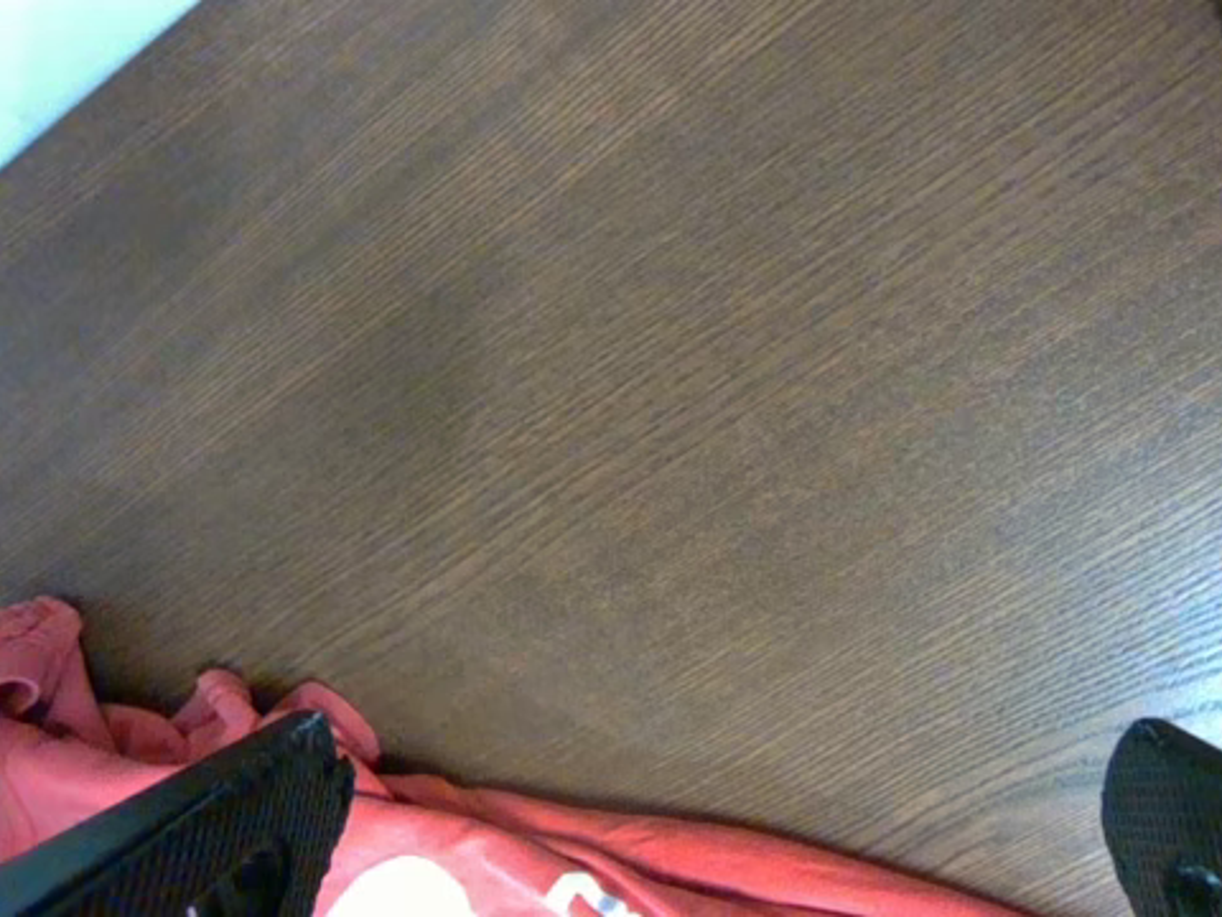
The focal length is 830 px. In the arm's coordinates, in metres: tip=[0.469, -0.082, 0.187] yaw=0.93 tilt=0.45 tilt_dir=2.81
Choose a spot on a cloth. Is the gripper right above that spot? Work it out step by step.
Cloth: pixel (36, 752)
Where the gripper would land: (809, 557)
Offset right in the image: about -0.265 m
Offset up in the image: about -0.069 m
Image right, in the arm's axes = (cos(yaw), sin(yaw)) = (cos(0.93), sin(0.93)) = (0.598, 0.802)
Image up, in the arm's axes = (-sin(yaw), cos(yaw)) = (-0.802, 0.598)
Move = offset right * image right + offset up * image up = -0.265 * (0.598, 0.802) + (-0.069) * (-0.802, 0.598) = (-0.103, -0.254) m
Target = tip + move = (0.469, -0.082) + (-0.103, -0.254) = (0.366, -0.336) m
Length of the move = sqrt((-0.103)^2 + (-0.254)^2) = 0.274 m
Lined up (within 0.02 m)? 0.274 >= 0.02, so no
